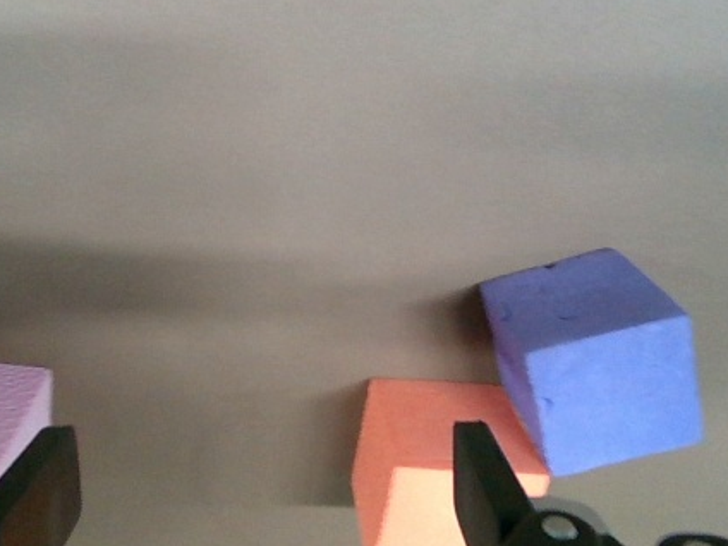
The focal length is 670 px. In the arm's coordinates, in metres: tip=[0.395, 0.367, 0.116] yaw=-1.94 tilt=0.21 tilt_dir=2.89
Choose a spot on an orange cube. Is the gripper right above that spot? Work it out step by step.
Orange cube: at (419, 478)
Spot straight below the gripper: (275, 247)
Offset right in the picture: about 0.053 m
Offset up in the picture: about -0.070 m
Picture right, in the arm's axes = (cos(yaw), sin(yaw)) = (cos(-1.94), sin(-1.94)) = (-0.361, -0.933)
Picture up, in the arm's axes = (-sin(yaw), cos(yaw)) = (0.933, -0.361)
Move = offset right * picture right + offset up * picture up = 0.053 * (-0.361, -0.933) + (-0.070) * (0.933, -0.361) = (-0.084, -0.024) m
New position = tip + move = (0.395, 0.367) + (-0.084, -0.024) = (0.311, 0.343) m
Length of the move = sqrt((-0.084)^2 + (-0.024)^2) = 0.087 m
Lined up (within 0.02 m)? 0.087 >= 0.02, so no
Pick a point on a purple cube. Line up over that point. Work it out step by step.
Purple cube: at (594, 356)
Spot straight below the gripper: (275, 247)
Offset right in the picture: about 0.114 m
Offset up in the picture: about -0.021 m
Picture right, in the arm's axes = (cos(yaw), sin(yaw)) = (cos(-1.94), sin(-1.94)) = (-0.361, -0.933)
Picture up, in the arm's axes = (-sin(yaw), cos(yaw)) = (0.933, -0.361)
Move = offset right * picture right + offset up * picture up = 0.114 * (-0.361, -0.933) + (-0.021) * (0.933, -0.361) = (-0.061, -0.099) m
New position = tip + move = (0.395, 0.367) + (-0.061, -0.099) = (0.334, 0.268) m
Length of the move = sqrt((-0.061)^2 + (-0.099)^2) = 0.116 m
Lined up before the move (within 0.02 m)? 0.116 >= 0.02, so no
